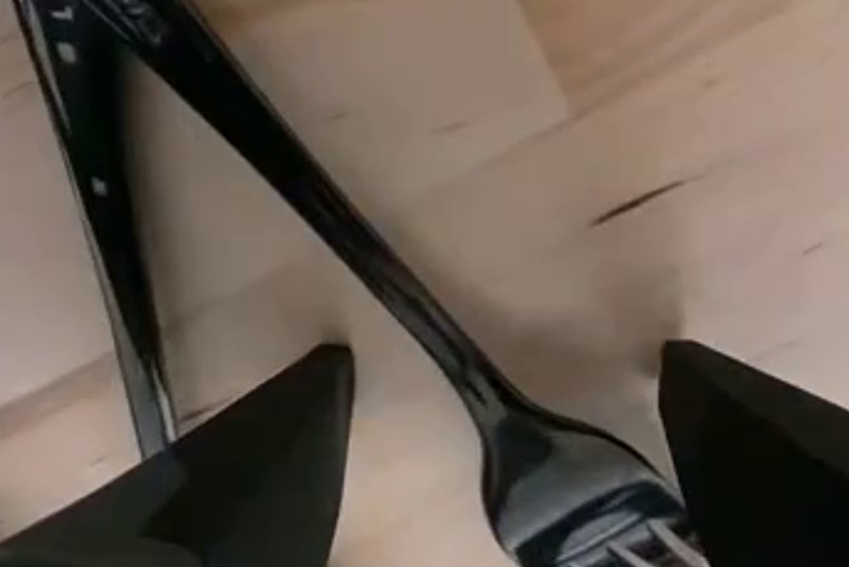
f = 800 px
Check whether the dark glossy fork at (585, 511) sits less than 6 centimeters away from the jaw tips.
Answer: yes
